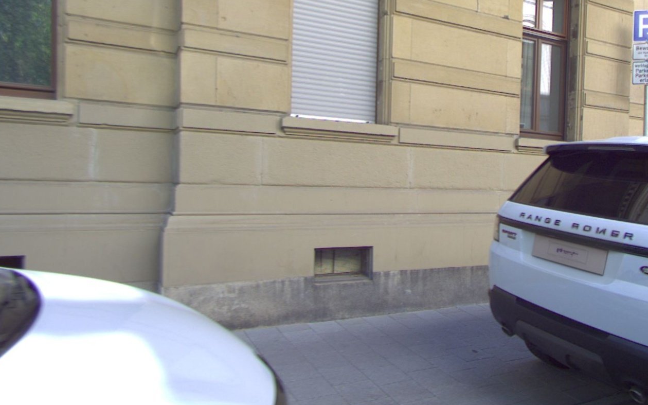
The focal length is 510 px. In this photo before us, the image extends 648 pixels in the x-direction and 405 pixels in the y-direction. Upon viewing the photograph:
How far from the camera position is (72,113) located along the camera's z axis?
4.61m

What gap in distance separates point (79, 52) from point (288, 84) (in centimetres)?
183

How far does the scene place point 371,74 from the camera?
5.56 m

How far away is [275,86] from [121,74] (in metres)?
1.33

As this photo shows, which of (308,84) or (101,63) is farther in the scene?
(308,84)

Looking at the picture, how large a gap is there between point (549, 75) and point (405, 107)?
9.70 ft

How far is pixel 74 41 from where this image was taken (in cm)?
455

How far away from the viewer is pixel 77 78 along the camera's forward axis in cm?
462

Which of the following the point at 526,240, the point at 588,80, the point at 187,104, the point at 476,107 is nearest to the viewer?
the point at 526,240

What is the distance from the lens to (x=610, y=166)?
2.70m

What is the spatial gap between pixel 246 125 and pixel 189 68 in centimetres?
67

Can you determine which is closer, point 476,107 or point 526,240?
point 526,240

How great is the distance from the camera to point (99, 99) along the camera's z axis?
4669 millimetres

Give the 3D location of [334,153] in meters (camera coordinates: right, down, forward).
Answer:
(0.11, -0.48, 5.18)

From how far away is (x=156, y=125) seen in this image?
4.86m

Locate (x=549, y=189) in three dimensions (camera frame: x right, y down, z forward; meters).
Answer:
(1.41, -0.08, 3.03)

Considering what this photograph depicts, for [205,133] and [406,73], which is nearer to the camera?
[205,133]

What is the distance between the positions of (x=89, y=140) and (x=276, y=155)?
1.60m

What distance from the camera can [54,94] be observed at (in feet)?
15.0

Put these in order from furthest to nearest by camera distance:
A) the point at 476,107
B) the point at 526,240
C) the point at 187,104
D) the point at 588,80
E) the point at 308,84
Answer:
1. the point at 588,80
2. the point at 476,107
3. the point at 308,84
4. the point at 187,104
5. the point at 526,240

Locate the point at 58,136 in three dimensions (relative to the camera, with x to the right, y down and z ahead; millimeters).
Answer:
(-2223, -540, 4604)

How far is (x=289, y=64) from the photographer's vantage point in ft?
17.0

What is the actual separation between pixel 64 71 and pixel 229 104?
1349 millimetres
